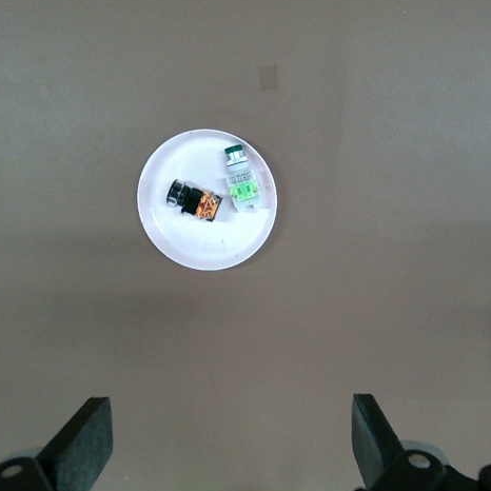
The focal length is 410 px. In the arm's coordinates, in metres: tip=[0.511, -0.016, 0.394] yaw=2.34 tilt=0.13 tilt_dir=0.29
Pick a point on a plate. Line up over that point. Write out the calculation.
Plate: at (204, 246)
Where the gripper would land: (271, 234)
Error right in the picture ≈ -0.092 m
Error up in the picture ≈ -0.014 m
Picture right, in the arm's axes = (cos(yaw), sin(yaw)) = (cos(2.34), sin(2.34)) = (-0.696, 0.718)
Picture up, in the arm's axes = (-sin(yaw), cos(yaw)) = (-0.718, -0.696)
Move = error right * picture right + error up * picture up = -0.092 * (-0.696, 0.718) + (-0.014) * (-0.718, -0.696) = (0.074, -0.056) m
Goal = tip + move = (0.511, -0.016) + (0.074, -0.056) = (0.585, -0.072) m
Distance to move = sqrt(0.074^2 + (-0.056)^2) = 0.093 m
Lined up already (within 0.02 m)? 0.093 >= 0.02, so no
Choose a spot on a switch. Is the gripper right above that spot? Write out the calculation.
Switch: at (194, 201)
Where the gripper would land: (271, 234)
Error right in the picture ≈ -0.097 m
Error up in the picture ≈ 0.049 m
Picture right, in the arm's axes = (cos(yaw), sin(yaw)) = (cos(2.34), sin(2.34)) = (-0.696, 0.718)
Picture up, in the arm's axes = (-sin(yaw), cos(yaw)) = (-0.718, -0.696)
Move = error right * picture right + error up * picture up = -0.097 * (-0.696, 0.718) + 0.049 * (-0.718, -0.696) = (0.032, -0.104) m
Goal = tip + move = (0.511, -0.016) + (0.032, -0.104) = (0.543, -0.120) m
Distance to move = sqrt(0.032^2 + (-0.104)^2) = 0.109 m
Lined up (within 0.02 m)? 0.109 >= 0.02, so no
